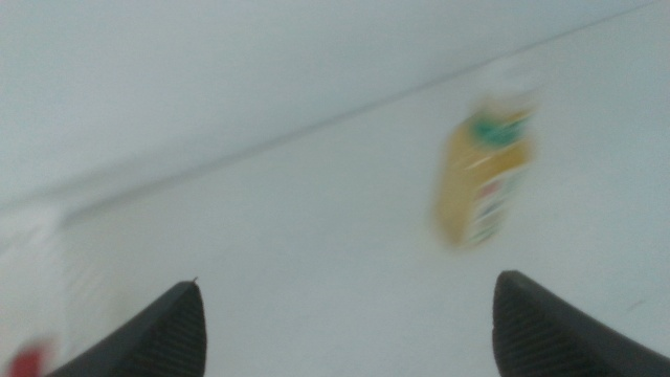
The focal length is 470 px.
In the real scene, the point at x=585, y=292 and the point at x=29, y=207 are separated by 58.4 cm, point to point.
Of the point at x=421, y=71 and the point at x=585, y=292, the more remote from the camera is the point at x=421, y=71.
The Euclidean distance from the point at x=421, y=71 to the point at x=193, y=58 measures 28.6 cm.
